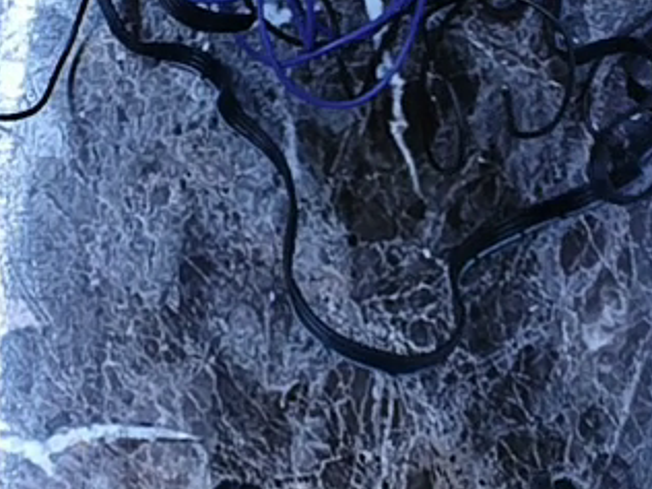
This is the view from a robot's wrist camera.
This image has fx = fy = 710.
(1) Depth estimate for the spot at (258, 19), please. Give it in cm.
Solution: 20.1 cm
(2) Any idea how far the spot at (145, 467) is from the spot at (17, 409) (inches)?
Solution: 1.6 in
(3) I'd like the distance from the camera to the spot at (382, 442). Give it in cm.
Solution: 20.1 cm
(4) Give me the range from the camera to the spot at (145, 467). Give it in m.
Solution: 0.195 m
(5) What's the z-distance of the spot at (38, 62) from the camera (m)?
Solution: 0.196 m
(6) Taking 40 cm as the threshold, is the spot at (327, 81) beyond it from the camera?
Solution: No
